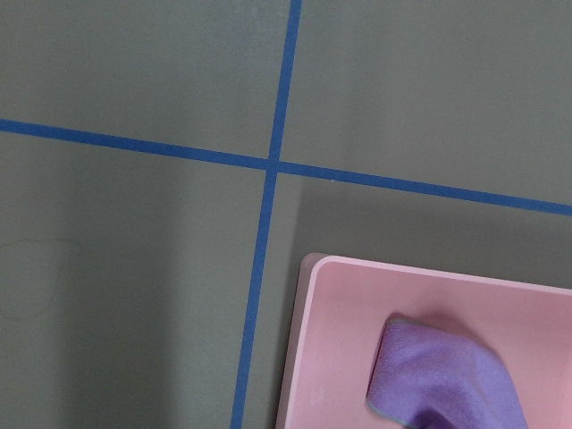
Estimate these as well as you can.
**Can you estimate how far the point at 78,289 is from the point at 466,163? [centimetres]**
Estimated: 37.2 cm.

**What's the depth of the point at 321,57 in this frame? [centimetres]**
Somewhere near 37.7 cm.

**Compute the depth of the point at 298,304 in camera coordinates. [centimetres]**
It's 34.4 cm away.

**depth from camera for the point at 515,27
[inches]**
It's 15.6 in away.

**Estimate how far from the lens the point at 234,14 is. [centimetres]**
I'd say 36.7 cm.

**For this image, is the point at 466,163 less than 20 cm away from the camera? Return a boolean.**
False

